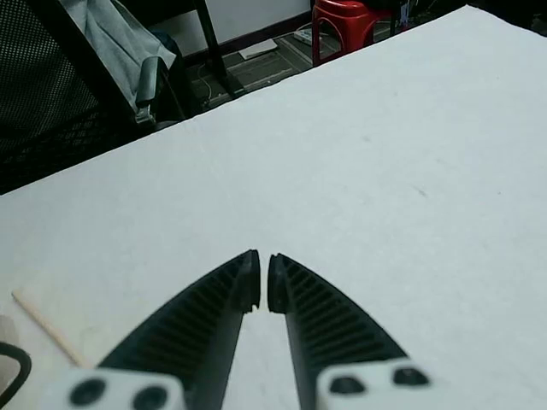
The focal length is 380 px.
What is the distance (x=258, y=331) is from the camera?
9.89 inches

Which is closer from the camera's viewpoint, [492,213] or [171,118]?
[492,213]

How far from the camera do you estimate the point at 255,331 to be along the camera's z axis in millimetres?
251

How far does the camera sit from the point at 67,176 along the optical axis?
391 mm

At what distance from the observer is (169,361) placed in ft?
0.286

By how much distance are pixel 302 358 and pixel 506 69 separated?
40.6cm

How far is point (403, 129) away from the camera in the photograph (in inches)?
13.92

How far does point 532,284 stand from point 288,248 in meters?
0.160

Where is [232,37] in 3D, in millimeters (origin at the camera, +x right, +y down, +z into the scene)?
(-233, -785, 1803)

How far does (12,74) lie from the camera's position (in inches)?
20.89

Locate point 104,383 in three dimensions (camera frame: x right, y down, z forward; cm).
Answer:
(-3.5, 3.6, 7.7)

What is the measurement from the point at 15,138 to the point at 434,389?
69.8 cm

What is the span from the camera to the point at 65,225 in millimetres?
346

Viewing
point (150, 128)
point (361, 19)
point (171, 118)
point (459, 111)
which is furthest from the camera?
point (361, 19)

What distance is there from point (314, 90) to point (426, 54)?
0.433ft

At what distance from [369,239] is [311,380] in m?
0.209

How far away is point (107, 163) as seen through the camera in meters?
0.394

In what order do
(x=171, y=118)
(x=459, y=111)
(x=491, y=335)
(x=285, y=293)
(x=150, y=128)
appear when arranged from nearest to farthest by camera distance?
(x=285, y=293), (x=491, y=335), (x=459, y=111), (x=150, y=128), (x=171, y=118)

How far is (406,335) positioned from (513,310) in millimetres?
66

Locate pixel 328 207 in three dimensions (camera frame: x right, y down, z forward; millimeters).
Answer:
(37, 2, 308)

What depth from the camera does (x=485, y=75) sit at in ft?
1.262

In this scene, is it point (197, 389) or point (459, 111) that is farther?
point (459, 111)
